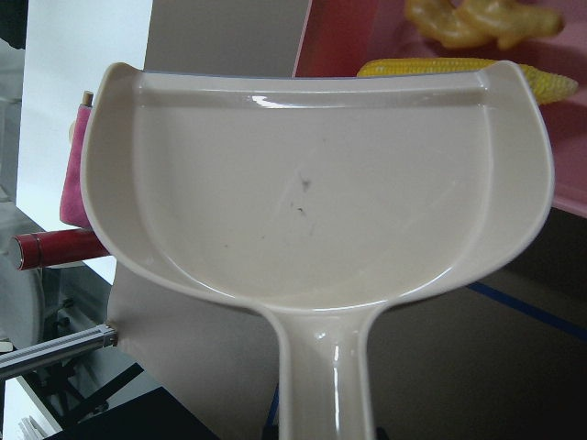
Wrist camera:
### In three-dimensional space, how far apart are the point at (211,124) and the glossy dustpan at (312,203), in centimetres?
Roughly 7.6 centimetres in a straight line.

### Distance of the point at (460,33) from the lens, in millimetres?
Depth: 369 millimetres.

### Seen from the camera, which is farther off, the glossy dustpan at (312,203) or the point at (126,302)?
I'd go with the point at (126,302).

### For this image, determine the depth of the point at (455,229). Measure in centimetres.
I'd estimate 22.1 centimetres.

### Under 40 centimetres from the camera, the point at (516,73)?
yes

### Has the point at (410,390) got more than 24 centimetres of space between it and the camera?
yes

